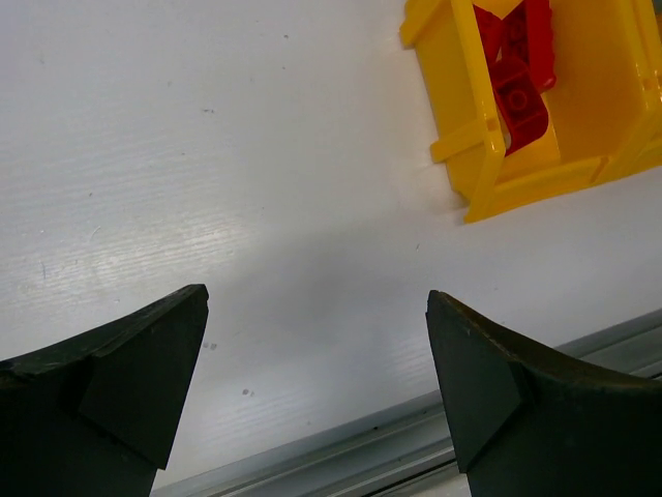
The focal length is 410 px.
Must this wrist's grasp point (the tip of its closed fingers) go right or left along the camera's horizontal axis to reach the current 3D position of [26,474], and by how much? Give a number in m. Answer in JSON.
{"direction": "left", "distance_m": 0.044}

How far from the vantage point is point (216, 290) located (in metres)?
0.277

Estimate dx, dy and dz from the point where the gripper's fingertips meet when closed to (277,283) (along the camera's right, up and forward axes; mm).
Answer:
(-31, -5, 135)

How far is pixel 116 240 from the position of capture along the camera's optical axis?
0.265 metres

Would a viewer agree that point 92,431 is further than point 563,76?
No

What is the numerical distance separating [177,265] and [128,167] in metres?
0.072

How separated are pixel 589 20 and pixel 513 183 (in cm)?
12.1

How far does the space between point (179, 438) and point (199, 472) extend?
2.8cm

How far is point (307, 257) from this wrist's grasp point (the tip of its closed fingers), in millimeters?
141

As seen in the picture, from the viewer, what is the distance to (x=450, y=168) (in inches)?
11.78

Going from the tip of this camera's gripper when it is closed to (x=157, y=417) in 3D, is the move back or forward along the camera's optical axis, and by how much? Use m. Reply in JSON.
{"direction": "back", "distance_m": 0.040}

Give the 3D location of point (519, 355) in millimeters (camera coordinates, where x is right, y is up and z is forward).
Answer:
(39, -22, 84)

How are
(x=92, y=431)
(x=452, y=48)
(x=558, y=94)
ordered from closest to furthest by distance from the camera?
(x=92, y=431) → (x=452, y=48) → (x=558, y=94)

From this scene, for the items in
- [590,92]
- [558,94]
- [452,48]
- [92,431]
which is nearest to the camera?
[92,431]

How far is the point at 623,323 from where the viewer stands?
13.47 inches

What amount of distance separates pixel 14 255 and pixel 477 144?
296mm

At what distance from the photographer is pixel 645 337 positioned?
0.350 m

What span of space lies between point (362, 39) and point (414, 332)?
0.220 metres

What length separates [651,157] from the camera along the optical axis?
0.987ft

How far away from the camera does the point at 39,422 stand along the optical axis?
0.066 metres

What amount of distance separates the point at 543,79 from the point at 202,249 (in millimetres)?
268

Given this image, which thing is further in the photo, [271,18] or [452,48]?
[271,18]

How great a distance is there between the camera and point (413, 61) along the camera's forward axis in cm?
30.5

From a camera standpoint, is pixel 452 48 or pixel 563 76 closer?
pixel 452 48

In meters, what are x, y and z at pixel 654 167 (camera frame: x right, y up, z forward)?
(0.251, 0.066, 0.313)

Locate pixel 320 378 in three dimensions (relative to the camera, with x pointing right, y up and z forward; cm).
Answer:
(-0.8, -9.0, 29.1)

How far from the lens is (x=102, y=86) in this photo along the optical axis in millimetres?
264
